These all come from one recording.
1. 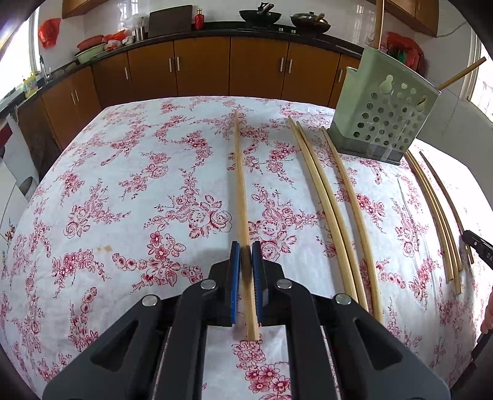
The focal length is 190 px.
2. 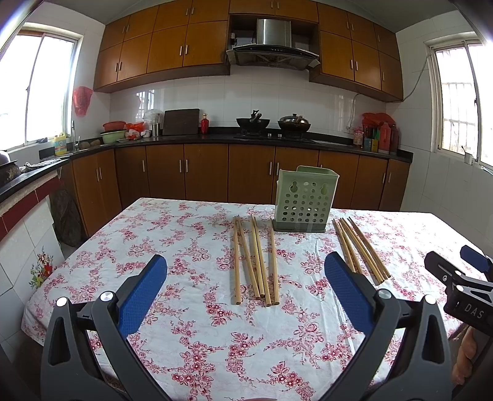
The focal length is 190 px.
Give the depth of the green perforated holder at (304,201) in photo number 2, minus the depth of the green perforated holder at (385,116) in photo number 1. 231 millimeters.
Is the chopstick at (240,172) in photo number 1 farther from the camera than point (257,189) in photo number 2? No.
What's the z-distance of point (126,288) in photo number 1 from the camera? ~101 millimeters.
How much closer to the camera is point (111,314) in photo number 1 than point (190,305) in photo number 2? 134 millimeters.
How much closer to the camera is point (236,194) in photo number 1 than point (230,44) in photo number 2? 1295 millimeters.
